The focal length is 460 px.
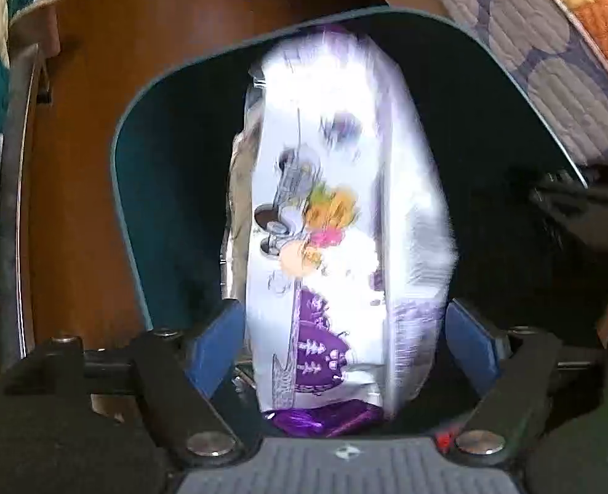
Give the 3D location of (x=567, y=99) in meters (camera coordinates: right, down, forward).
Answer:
(0.220, -0.121, 0.326)

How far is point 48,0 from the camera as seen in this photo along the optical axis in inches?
16.97

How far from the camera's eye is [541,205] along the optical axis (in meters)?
0.188

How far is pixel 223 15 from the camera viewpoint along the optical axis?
2.426ft

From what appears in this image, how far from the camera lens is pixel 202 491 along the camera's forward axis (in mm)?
53

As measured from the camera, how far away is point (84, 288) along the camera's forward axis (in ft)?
1.530

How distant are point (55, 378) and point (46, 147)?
558 mm

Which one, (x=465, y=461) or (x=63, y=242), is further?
(x=63, y=242)

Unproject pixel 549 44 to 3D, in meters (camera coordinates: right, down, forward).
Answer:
(0.211, -0.172, 0.328)

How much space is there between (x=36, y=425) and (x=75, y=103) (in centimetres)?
63.1

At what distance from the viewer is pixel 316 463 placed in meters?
0.059

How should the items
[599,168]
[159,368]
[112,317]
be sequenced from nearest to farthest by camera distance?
[159,368]
[599,168]
[112,317]

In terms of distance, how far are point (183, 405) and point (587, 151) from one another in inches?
14.34

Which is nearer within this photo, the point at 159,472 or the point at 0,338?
the point at 159,472

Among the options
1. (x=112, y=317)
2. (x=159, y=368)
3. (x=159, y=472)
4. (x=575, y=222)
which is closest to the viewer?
(x=159, y=472)

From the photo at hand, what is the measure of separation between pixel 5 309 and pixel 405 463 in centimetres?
37.3

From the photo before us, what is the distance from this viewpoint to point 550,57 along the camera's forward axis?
1.089 feet

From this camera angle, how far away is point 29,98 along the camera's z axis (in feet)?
1.418

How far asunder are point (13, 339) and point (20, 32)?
387mm

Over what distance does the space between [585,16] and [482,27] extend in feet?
0.400

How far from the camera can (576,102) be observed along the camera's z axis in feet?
1.045

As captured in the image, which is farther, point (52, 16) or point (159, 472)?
point (52, 16)

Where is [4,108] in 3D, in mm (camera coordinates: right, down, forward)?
(-237, -99, 292)
